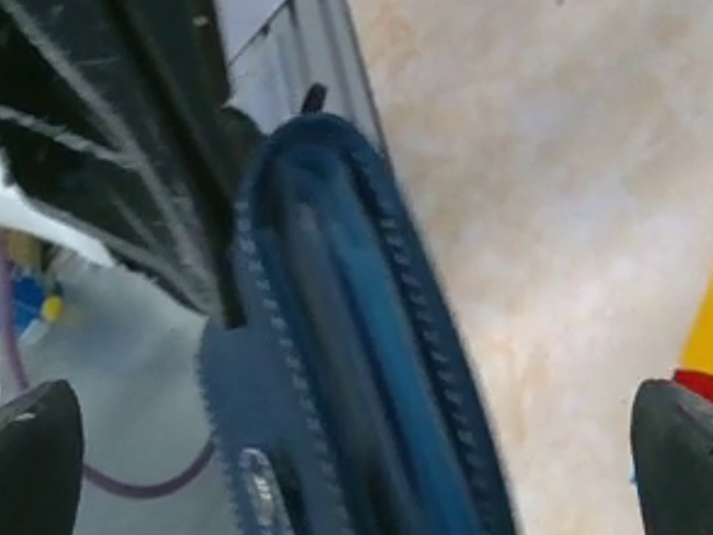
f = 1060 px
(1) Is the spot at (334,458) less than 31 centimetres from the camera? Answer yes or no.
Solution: Yes
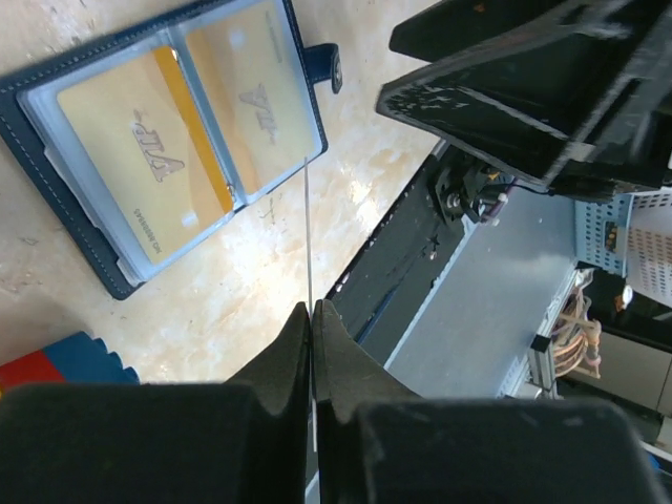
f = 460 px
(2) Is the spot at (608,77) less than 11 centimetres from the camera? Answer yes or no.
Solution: No
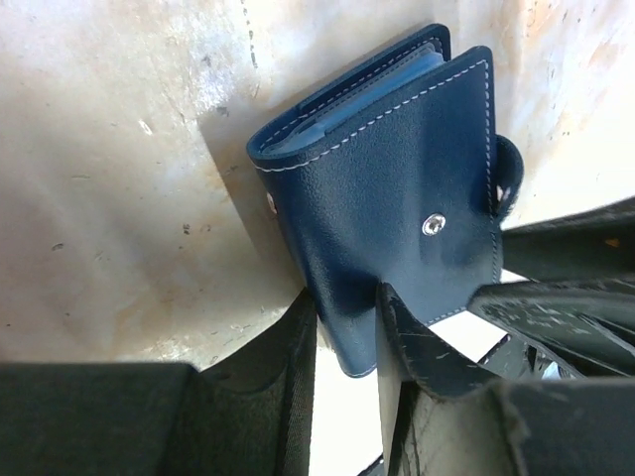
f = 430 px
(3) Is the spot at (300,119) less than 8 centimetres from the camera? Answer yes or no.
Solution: No
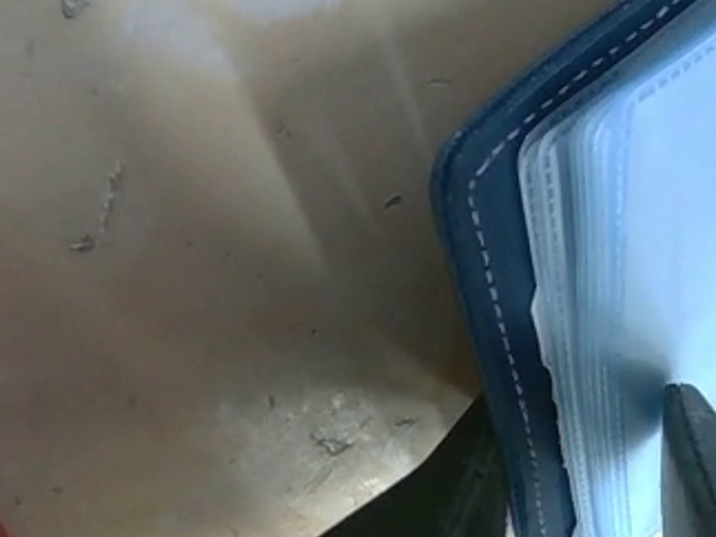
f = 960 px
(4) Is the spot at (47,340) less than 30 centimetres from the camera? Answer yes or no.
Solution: Yes
